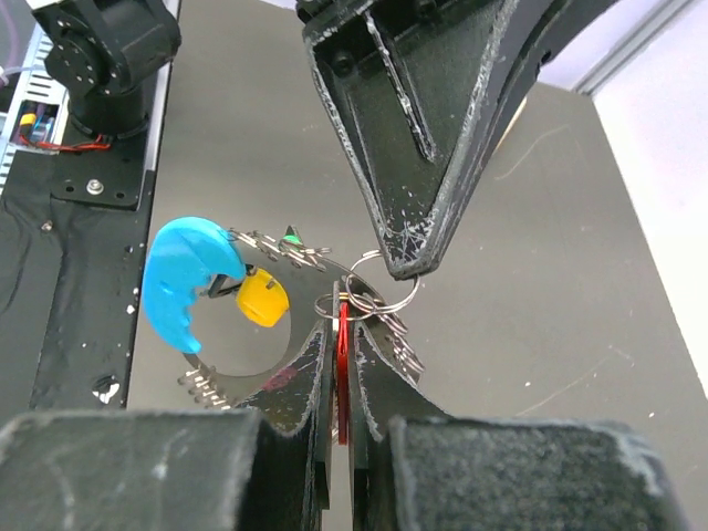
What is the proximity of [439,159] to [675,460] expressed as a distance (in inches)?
23.25

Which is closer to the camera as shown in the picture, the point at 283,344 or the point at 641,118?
the point at 283,344

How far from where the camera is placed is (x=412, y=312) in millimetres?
466

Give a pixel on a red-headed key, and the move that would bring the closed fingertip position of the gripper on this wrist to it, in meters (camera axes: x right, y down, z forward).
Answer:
(344, 332), offset (0.001, -0.002, -0.022)

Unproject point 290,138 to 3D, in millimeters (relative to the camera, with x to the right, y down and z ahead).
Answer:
(-74, -151, 503)

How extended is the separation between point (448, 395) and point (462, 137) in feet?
1.199

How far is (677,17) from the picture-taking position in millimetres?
683

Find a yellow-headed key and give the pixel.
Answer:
[264, 297]

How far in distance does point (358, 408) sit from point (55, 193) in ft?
1.335

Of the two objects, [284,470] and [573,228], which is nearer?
[284,470]

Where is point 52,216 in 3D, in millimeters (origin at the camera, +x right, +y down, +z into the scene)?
(-260, -45, 369)

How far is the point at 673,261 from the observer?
658mm

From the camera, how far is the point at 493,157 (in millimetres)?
622

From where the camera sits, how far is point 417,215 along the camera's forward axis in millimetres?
130

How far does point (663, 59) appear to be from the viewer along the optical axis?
70.1 cm

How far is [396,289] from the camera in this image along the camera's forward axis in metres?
0.471

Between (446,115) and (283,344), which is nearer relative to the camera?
(446,115)

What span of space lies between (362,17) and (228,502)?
13.6 centimetres

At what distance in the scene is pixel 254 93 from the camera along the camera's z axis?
1.682 feet
